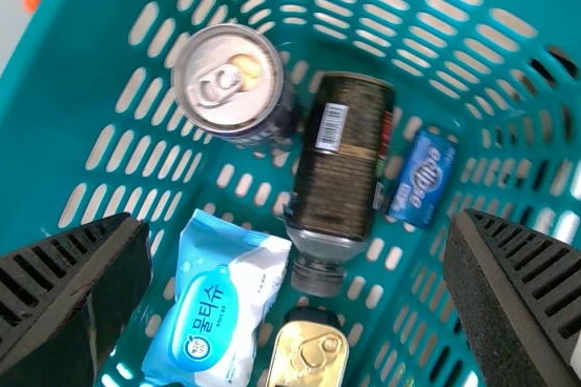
| the dark-labelled bottle physical width | 5.9 cm |
| length of the dark-labelled bottle | 16.5 cm |
| proximity winner the basket vs the dark-labelled bottle | The basket |
